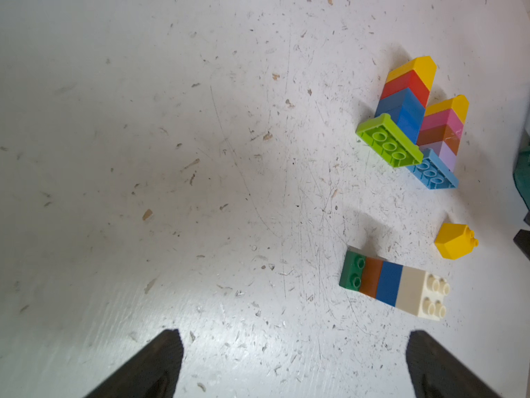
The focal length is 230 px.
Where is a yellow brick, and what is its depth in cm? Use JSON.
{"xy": [457, 104], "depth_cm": 25.8}
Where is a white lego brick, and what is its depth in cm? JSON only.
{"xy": [422, 288], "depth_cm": 16.9}
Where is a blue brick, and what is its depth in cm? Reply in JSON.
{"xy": [432, 171], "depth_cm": 25.7}
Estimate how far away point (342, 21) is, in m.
0.211
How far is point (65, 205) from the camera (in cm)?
11.8
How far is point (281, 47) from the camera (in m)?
0.180
